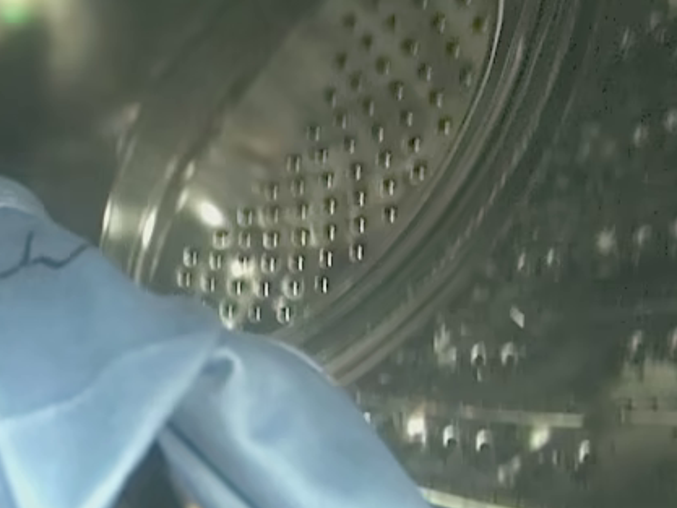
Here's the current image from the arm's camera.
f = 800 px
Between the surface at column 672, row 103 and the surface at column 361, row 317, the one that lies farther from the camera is the surface at column 361, row 317.
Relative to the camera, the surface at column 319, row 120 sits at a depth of 40 cm.
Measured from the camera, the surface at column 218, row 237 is 40 cm away.
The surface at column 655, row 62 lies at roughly 37 cm from the camera.
